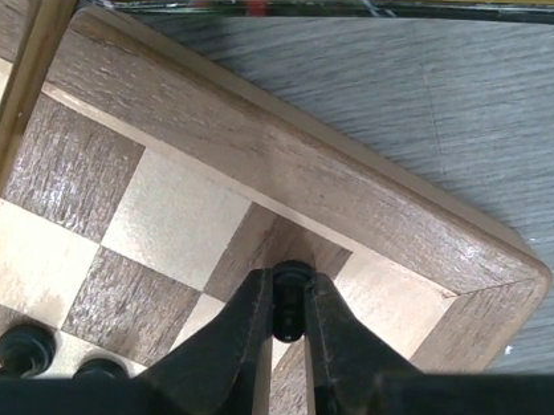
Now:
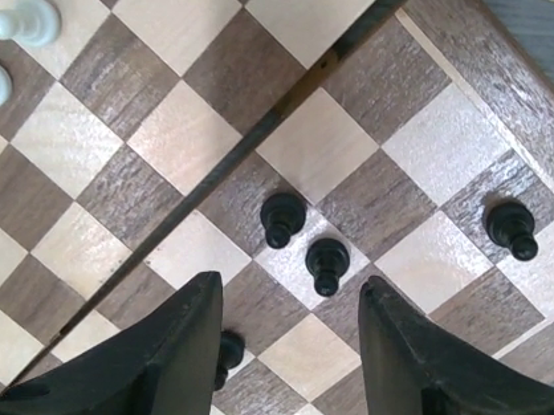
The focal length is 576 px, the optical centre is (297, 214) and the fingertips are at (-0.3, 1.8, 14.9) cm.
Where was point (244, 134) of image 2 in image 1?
out of view
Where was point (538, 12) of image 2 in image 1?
[247, 23]
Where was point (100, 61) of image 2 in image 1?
out of view
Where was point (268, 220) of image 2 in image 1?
[4, 366]
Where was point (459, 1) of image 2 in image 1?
[107, 53]
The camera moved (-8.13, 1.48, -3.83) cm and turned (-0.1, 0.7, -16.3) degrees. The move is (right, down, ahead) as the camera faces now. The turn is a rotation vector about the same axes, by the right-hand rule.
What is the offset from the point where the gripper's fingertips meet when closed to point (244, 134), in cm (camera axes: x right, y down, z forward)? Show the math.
Same point in image 1: out of view, so can't triangulate
Depth ≈ 19.1 cm
Right of the camera = (x - centre x) · depth / focal length = (244 - 297) · 19.1 / 576 = -1.8 cm
Down from the camera = (y - centre y) · depth / focal length = (134 - 214) · 19.1 / 576 = -2.7 cm
Offset = (right, down, depth) - fingertips = (-1.8, -2.7, 19.1) - (-0.3, 1.8, 14.9) = (-1.5, -4.5, 4.2) cm
If I closed now, would that point be between the fingertips? no
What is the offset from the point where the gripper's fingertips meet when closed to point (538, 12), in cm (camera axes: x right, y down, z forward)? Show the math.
Same point in image 1: (247, 23)
Lens distortion: small
Without the rotation = (247, 23) rotated by (0.1, -0.7, 16.3) degrees = (296, 14)
Parallax in x = 296 - 538 = -242 px
Pixels from centre = 296 - 297 = -1 px
Depth = (focal length · move right - pixels from centre · move ahead) / parallax = (576 · (-8.13) - (-1) · (-3.83)) / (-242) = (-4682.88 - 3.83) / (-242) = -4686.71 / (-242) = 19.4 cm
Right of the camera = (x - centre x) · depth / focal length = (538 - 297) · 19.4 / 576 = 8.1 cm
Down from the camera = (y - centre y) · depth / focal length = (12 - 214) · 19.4 / 576 = -6.8 cm
Offset = (right, down, depth) - fingertips = (8.1, -6.8, 19.4) - (-0.3, 1.8, 14.9) = (8.4, -8.6, 4.5) cm
If I closed now, would that point be between the fingertips? no
